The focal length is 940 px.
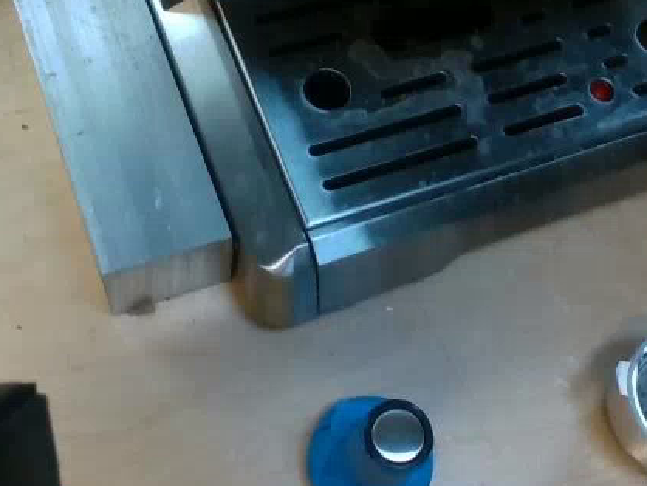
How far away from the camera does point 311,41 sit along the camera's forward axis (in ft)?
1.25

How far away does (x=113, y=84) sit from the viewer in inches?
14.58

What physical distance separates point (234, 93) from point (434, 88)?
8.1 cm

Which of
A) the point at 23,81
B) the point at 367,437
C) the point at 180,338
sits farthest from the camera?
the point at 23,81

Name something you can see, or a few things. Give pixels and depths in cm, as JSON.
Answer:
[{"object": "espresso machine", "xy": [276, 274], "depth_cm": 35.1}]

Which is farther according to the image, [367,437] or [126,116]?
[126,116]

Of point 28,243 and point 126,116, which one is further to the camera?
point 28,243

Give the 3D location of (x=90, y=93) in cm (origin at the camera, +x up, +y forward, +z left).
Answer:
(5.8, 36.8, 9.1)

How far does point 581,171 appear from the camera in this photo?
14.93 inches

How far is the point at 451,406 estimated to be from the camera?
392mm

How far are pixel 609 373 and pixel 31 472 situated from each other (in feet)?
1.10

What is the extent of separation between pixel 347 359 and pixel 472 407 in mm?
56

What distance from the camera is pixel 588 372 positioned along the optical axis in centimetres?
40.4

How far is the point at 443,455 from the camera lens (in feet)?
1.26

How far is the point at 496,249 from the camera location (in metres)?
0.42

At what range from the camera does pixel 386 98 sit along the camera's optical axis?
14.79 inches

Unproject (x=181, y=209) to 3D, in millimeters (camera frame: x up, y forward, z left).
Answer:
(13, 354, 53)

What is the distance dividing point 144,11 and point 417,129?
121 millimetres
